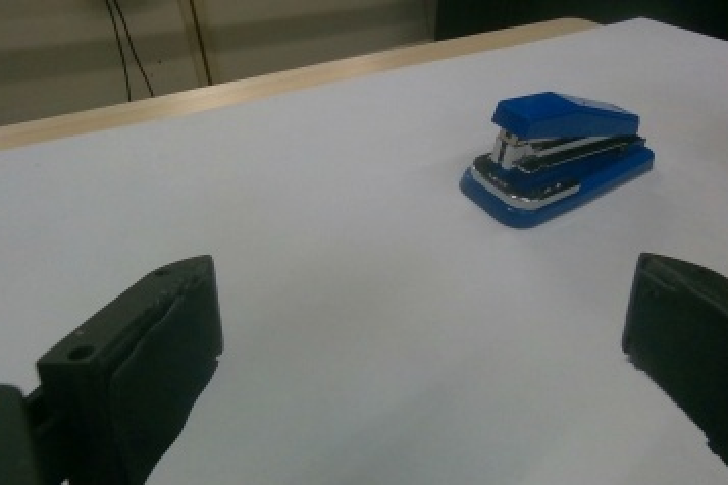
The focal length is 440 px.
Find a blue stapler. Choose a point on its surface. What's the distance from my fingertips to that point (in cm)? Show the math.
Where the fingertips would meet: pixel (413, 274), depth ≈ 11.4 cm
Blue stapler: pixel (567, 149), depth ≈ 26.4 cm
Ahead = object depth - fingertip depth = 26.4 - 11.4 = 15.0 cm
Right of the fingertips ≈ 10.5 cm
Down from the fingertips ≈ -6.4 cm
Distance = √(ahead² + right² + down²) = √(15.0² + 10.5² + (-6.4)²) = 19.4 cm
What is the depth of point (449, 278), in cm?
22.0
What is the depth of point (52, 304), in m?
0.202
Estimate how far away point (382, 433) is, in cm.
16.2
